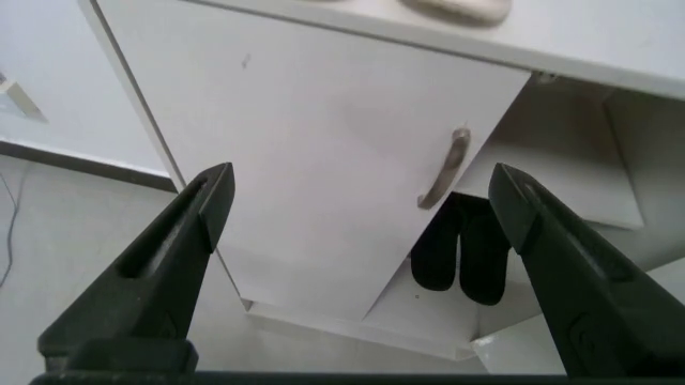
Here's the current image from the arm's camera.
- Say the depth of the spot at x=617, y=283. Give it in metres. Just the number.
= 0.073
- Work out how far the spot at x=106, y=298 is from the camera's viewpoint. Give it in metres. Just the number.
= 0.069
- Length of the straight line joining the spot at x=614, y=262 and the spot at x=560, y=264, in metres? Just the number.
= 0.011
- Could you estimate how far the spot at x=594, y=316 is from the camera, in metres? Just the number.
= 0.073
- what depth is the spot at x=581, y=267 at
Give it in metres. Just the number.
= 0.078
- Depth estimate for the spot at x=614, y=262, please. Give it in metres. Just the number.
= 0.077
